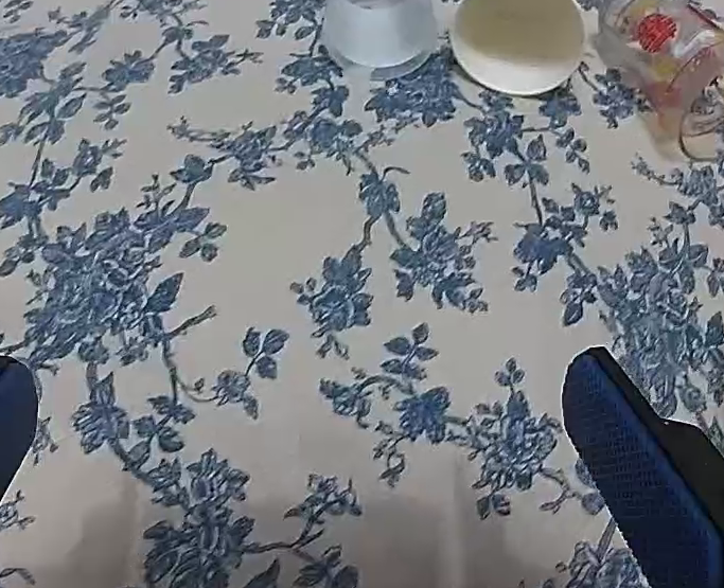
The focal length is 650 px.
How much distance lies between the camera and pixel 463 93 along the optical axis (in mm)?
328

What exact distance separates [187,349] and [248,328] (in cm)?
2.4

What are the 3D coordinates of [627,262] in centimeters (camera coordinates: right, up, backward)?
(11.8, 1.0, -27.3)

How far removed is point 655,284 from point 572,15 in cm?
13.7

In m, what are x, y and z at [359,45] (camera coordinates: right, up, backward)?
(0.000, 0.129, -0.321)

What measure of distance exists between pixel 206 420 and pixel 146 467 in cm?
2.7

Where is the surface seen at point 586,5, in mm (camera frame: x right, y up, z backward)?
(158, 189, -395)

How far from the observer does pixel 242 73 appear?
325 millimetres

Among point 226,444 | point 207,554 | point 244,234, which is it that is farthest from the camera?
point 244,234

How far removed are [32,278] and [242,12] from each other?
0.21 metres

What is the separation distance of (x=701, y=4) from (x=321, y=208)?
36.4cm

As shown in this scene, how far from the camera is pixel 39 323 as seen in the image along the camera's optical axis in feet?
0.76

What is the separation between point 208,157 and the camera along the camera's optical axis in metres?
0.29

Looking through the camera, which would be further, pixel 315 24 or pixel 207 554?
pixel 315 24

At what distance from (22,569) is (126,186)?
0.17 meters

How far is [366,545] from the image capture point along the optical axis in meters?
0.20

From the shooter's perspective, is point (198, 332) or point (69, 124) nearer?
point (198, 332)

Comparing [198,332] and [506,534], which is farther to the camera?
[198,332]

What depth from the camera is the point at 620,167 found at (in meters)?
0.31

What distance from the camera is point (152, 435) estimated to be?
214mm

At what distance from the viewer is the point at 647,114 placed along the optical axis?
0.33 metres

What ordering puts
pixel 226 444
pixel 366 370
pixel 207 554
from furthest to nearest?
pixel 366 370 → pixel 226 444 → pixel 207 554

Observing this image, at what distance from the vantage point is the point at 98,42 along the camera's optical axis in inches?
13.04
